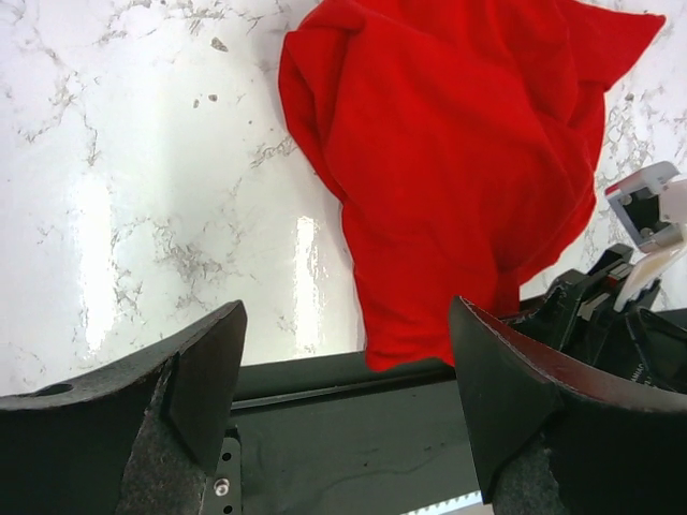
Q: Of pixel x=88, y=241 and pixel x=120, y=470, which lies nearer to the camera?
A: pixel x=120, y=470
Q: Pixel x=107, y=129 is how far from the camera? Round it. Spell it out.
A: twenty-five centimetres
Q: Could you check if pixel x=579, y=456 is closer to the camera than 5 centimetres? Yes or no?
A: no
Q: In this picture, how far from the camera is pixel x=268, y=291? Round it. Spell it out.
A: thirty centimetres
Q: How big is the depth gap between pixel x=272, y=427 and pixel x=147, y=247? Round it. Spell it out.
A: four centimetres
